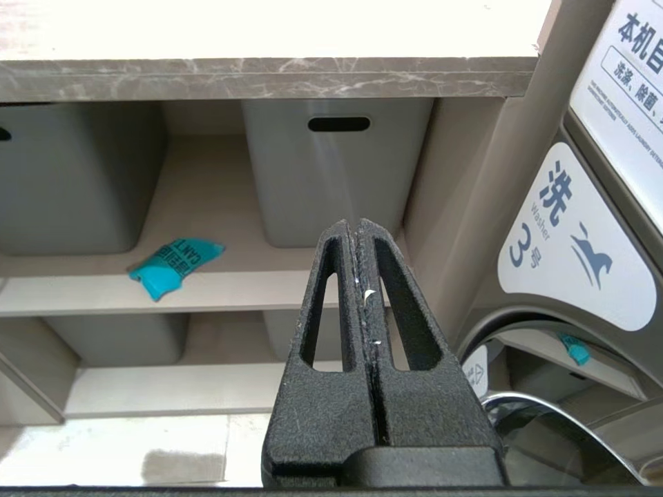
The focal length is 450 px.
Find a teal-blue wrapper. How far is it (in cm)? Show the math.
Location: (188, 252)
Endpoints: (145, 287), (204, 240)
Apparent size = √((204 - 145)² + (287 - 240)²) = 75 px
True size ≈ 12.3 cm
Distance = focal length · true size / apparent size = 450 · 12.3 / 75 = 73.8 cm
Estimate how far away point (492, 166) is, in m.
0.453
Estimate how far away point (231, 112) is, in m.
0.923
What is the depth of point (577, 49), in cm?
33.5
